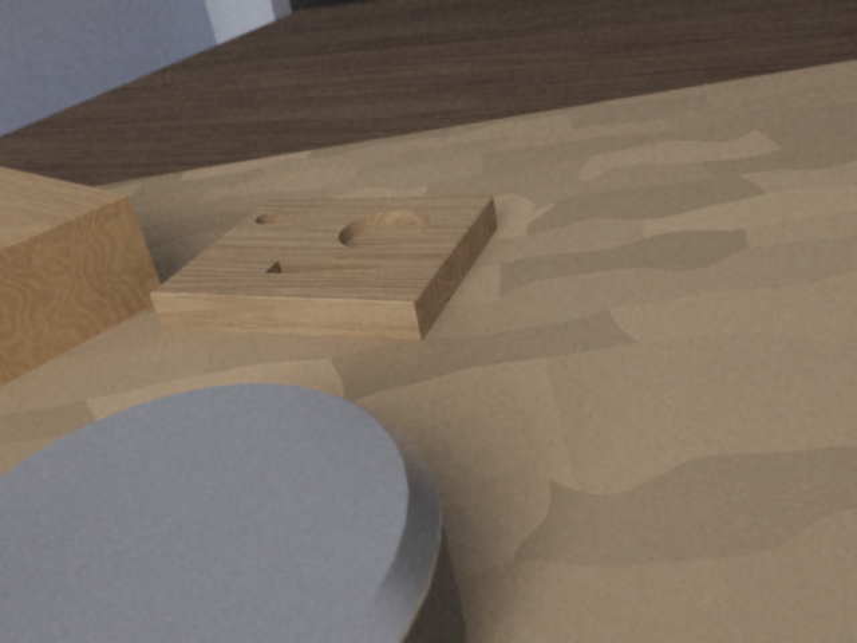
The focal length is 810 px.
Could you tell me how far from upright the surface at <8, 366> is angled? 0 degrees
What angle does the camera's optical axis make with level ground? 29 degrees
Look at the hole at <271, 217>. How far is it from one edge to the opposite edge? 12 millimeters
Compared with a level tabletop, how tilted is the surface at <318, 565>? 0 degrees
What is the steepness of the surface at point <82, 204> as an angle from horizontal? 0 degrees
